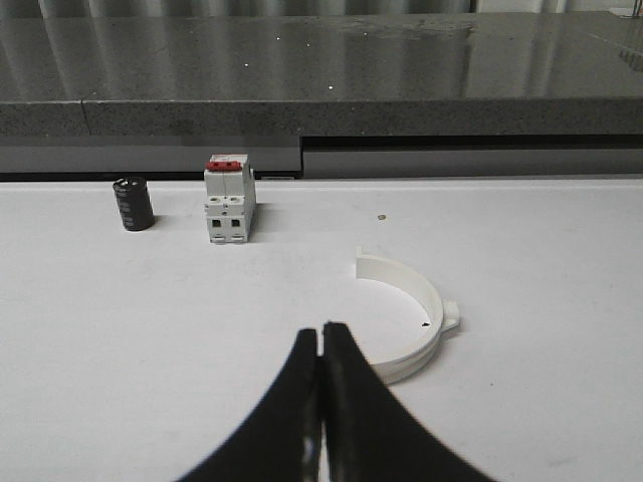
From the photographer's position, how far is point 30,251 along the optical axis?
0.461m

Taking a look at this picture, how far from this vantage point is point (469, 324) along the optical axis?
368mm

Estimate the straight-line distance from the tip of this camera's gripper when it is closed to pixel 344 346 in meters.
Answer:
0.018

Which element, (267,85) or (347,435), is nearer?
(347,435)

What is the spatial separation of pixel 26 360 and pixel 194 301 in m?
0.119

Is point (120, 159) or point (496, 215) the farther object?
point (120, 159)

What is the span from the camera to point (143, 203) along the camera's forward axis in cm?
48.1

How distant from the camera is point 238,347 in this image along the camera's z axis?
350 millimetres

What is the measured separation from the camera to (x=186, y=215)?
515mm

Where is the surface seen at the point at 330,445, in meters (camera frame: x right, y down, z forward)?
(0.002, 0.041, 0.094)

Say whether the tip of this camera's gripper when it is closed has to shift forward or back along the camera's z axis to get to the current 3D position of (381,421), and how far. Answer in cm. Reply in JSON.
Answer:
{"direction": "back", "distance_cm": 4.2}

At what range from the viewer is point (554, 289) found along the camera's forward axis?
1.312 feet

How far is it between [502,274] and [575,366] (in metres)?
0.103

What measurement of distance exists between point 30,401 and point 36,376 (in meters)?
0.022

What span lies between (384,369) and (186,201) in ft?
1.042

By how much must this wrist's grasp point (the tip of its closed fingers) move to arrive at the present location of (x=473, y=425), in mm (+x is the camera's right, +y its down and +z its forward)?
(88, 83, 177)

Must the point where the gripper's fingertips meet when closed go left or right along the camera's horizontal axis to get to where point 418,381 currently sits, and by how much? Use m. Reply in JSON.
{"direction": "right", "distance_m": 0.062}

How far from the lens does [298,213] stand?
1.683ft

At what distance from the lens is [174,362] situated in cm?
34.0

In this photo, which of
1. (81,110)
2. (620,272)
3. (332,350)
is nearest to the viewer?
(332,350)

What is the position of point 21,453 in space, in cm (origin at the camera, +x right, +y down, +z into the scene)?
(-16.8, 12.7, 28.2)

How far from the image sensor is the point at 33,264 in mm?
443

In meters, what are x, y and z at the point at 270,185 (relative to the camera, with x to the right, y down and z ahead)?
(-0.055, -0.051, 0.571)

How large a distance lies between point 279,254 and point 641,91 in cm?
41.2

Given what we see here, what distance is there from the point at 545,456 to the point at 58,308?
35.4 cm

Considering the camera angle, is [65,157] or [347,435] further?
[65,157]

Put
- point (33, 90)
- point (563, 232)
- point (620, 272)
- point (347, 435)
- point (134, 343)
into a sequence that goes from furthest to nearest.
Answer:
point (33, 90), point (563, 232), point (620, 272), point (134, 343), point (347, 435)
